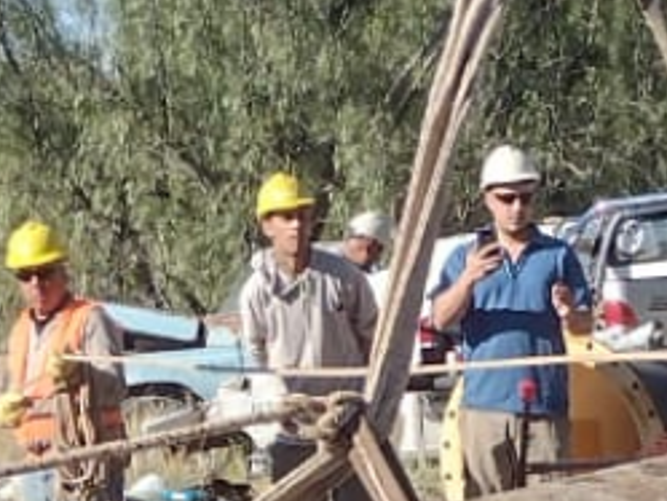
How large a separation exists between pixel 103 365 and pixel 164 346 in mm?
9299

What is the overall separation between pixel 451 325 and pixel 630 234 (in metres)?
8.04

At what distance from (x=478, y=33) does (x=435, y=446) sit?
11300 mm

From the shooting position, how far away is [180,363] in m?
13.7

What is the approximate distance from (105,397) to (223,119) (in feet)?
47.7

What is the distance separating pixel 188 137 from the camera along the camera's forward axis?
71.8ft

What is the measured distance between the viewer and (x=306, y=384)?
7849 mm

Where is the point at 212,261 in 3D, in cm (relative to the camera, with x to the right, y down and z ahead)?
(-106, 10, 2173)

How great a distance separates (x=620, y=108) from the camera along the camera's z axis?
21547mm

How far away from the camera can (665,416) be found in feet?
33.1

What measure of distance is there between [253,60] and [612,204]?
261 inches

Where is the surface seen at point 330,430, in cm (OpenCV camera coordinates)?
(0, 21, 280)

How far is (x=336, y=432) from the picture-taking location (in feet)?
9.20

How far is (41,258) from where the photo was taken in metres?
7.24

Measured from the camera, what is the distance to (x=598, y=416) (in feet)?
25.7

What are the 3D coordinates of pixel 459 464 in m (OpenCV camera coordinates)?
(0.38, 0.64, 7.22)

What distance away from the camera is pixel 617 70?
21.4 metres
